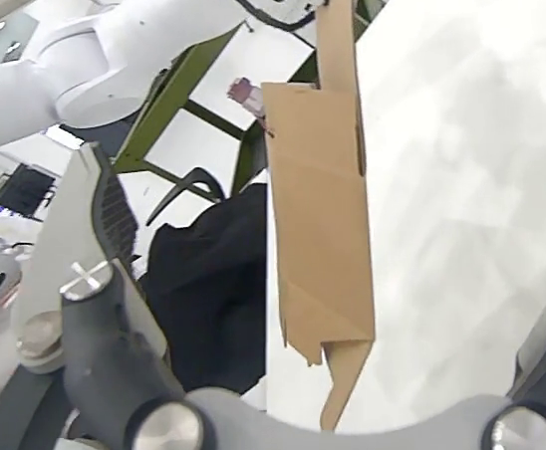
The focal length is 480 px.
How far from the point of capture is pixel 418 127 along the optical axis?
475 mm

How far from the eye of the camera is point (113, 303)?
8.8 cm

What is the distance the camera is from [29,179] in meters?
4.276

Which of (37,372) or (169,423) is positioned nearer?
(169,423)

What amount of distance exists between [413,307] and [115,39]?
379mm

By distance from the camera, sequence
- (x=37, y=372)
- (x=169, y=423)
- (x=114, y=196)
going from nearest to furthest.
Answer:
1. (x=169, y=423)
2. (x=37, y=372)
3. (x=114, y=196)

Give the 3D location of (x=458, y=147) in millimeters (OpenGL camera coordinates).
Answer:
(163, 67, -405)

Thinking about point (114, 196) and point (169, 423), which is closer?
point (169, 423)

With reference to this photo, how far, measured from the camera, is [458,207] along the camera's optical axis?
38.1cm

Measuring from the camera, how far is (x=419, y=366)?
36.4 centimetres

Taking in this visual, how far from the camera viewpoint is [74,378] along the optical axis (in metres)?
0.081

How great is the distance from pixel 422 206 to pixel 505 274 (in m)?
0.124

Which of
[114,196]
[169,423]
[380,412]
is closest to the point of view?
[169,423]

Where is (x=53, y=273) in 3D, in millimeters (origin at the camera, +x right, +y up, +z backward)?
(-40, -8, -98)

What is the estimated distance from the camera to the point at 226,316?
878 millimetres

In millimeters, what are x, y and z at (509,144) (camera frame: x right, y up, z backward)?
(184, 60, -347)

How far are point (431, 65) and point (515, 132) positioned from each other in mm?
183

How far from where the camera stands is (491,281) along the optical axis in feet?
1.069

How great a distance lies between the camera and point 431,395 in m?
0.344

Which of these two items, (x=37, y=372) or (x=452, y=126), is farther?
(x=452, y=126)

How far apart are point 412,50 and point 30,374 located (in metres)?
0.554

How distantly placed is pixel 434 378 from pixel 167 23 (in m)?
0.373

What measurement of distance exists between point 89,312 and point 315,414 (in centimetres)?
41.0
